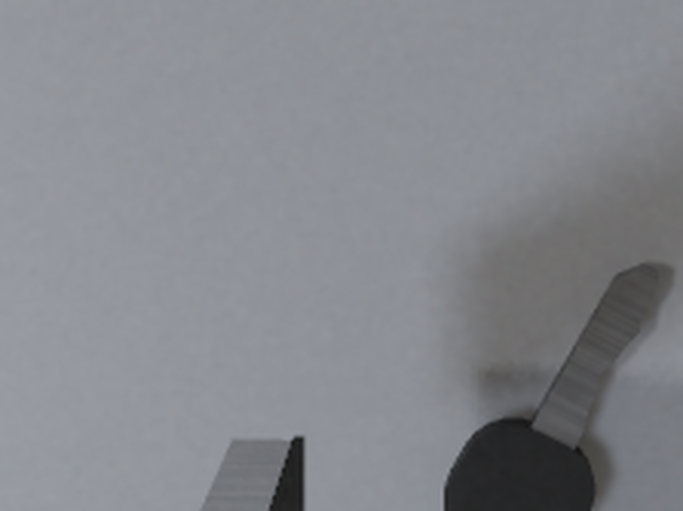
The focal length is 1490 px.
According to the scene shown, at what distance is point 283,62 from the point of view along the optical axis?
0.187 m

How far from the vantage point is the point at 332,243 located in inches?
7.54

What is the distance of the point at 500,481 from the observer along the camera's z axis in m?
0.194

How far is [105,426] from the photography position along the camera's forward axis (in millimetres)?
200

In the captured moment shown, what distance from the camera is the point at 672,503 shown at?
196 mm

